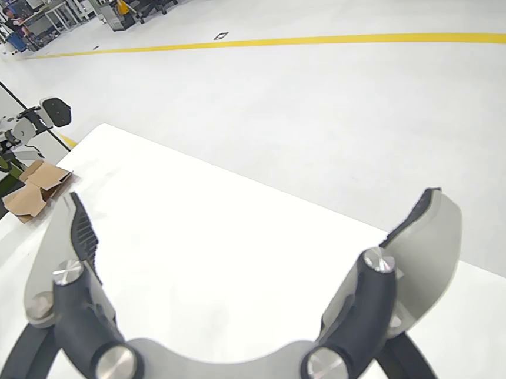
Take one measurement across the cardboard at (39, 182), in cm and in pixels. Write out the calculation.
True span ≈ 13.5 cm
Opposite edges: (14, 214), (54, 165)
Span in pixels = √((54 − 14)² + (214 − 165)²) = 63 px
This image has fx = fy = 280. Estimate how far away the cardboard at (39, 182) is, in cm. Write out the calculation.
Depth = focal length × true span ÷ span in pixels = 280 × 13.5 ÷ 63 = 60.0 cm
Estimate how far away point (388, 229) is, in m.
0.934
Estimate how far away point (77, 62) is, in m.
3.577
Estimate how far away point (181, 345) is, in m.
0.325
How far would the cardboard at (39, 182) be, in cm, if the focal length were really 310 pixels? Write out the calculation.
Depth = focal length × true span ÷ span in pixels = 310 × 13.5 ÷ 63 = 66.4 cm
